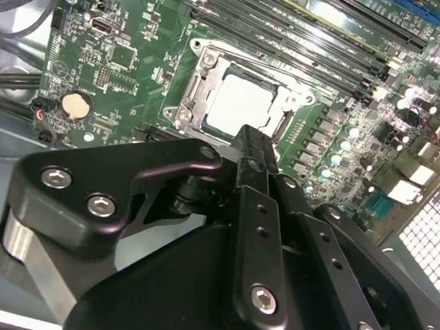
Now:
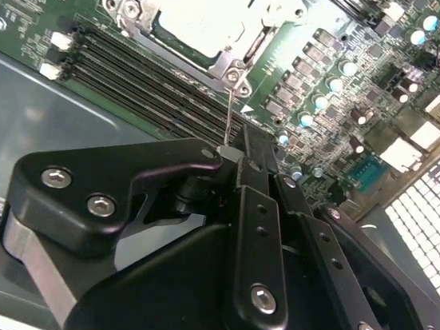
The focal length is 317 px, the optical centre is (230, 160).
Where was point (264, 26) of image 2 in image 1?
[284, 112]
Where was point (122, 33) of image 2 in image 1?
[179, 131]
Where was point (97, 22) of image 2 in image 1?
[159, 126]
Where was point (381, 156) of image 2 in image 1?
[389, 192]
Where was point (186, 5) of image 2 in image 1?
[225, 107]
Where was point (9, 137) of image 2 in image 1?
hidden
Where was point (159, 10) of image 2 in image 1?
[206, 114]
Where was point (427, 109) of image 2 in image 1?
[419, 154]
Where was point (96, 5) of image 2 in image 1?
[158, 114]
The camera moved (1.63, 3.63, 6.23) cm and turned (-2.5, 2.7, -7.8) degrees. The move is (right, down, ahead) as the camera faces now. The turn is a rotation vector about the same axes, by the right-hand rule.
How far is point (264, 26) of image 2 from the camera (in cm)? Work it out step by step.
Match in image 1: (284, 112)
Lens distortion: small
With the camera's turn undone = (284, 112) rotated by (2.5, -2.7, 7.8) degrees = (276, 105)
Parallax in y = 105 − 26 = 79 px
Pixels from centre = 105 − 160 = -55 px
Depth = (focal length × move down − pixels from centre × move ahead) ÷ parallax = (317 × 3.63 − (-55) × 6.23) ÷ 79 = (1150.71 − (-342.65)) ÷ 79 = 1493.36 ÷ 79 = 18.9 cm
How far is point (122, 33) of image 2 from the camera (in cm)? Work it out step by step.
Match in image 1: (179, 131)
Lens distortion: small
With the camera's turn undone = (179, 131) rotated by (2.5, -2.7, 7.8) degrees = (169, 109)
Parallax in y = 109 − 33 = 76 px
Pixels from centre = 109 − 160 = -51 px
Depth = (focal length × move down − pixels from centre × move ahead) ÷ parallax = (317 × 3.63 − (-51) × 6.23) ÷ 76 = (1150.71 − (-317.73)) ÷ 76 = 1468.44 ÷ 76 = 19.3 cm
